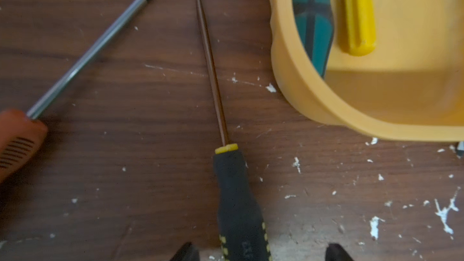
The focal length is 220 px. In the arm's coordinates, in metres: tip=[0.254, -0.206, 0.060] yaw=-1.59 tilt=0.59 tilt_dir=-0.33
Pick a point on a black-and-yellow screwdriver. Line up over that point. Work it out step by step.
Black-and-yellow screwdriver: at (243, 226)
Going straight down, the gripper lands at: (253, 232)
Error right in the picture: about -0.005 m
Error up in the picture: about 0.003 m
Picture right, in the arm's axes = (cos(yaw), sin(yaw)) = (cos(-1.59), sin(-1.59)) = (-0.019, -1.000)
Picture up, in the arm's axes = (-sin(yaw), cos(yaw)) = (1.000, -0.019)
Move = error right * picture right + error up * picture up = -0.005 * (-0.019, -1.000) + 0.003 * (1.000, -0.019) = (0.003, 0.005) m
New position = tip + move = (0.254, -0.206) + (0.003, 0.005) = (0.257, -0.201) m
Length of the move = sqrt(0.003^2 + 0.005^2) = 0.006 m
Lined up before the move (within 0.02 m)? 0.006 < 0.02, so yes
